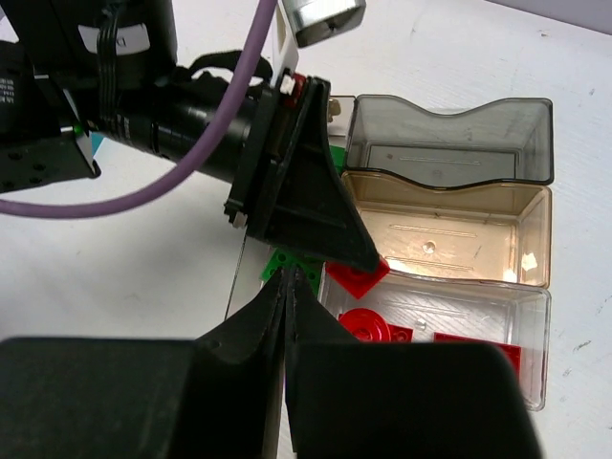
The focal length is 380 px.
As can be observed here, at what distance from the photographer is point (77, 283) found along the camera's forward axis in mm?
429

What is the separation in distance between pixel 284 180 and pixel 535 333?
0.678 feet

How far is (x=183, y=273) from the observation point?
40.1 cm

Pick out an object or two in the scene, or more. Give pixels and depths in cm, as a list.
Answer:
- red brick [356, 279]: 26.6 cm

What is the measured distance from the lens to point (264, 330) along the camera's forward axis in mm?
84

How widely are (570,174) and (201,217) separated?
0.369 metres

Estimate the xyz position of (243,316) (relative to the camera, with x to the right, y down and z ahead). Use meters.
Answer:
(-0.016, 0.020, 0.094)

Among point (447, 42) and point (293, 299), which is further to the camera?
point (447, 42)

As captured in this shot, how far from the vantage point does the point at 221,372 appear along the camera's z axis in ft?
0.141

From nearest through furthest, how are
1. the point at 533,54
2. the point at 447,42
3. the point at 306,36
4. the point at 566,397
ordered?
1. the point at 306,36
2. the point at 566,397
3. the point at 533,54
4. the point at 447,42

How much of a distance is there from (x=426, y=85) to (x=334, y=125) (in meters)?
0.111

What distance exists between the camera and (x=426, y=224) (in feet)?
1.163

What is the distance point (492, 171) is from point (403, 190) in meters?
0.098

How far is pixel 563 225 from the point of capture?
327mm

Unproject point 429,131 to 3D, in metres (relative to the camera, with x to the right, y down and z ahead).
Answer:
(0.120, -0.100, 0.362)

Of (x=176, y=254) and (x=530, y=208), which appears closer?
(x=530, y=208)

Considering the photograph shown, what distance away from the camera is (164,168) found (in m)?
0.451

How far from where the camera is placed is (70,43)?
0.174 metres
